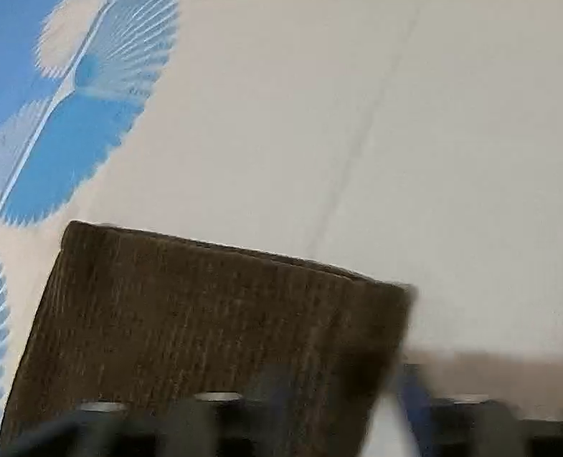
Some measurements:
Depth of the sheet at column 494, row 125 from the viewer? Tell me briefly.
=> That's 19.9 centimeters.
The point at column 221, row 178 nearer to the lens than the point at column 464, row 243? True or false?
=> False
Relative to the camera, is the point at column 480, row 377 farther off than the point at column 418, row 18? True or false?
=> False
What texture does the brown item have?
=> It has fine ridges running along it, like corduroy or ribbed fabric.
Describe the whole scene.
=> A dark brown, ribbed item that looks like folded cloth lies on a pale surface with a faint crease. Blue, feathery-edged leaf or petal shapes are printed on the left side of the surface. Blurry dark parts of the gripper show along the bottom edge.
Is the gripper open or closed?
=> It looks open.
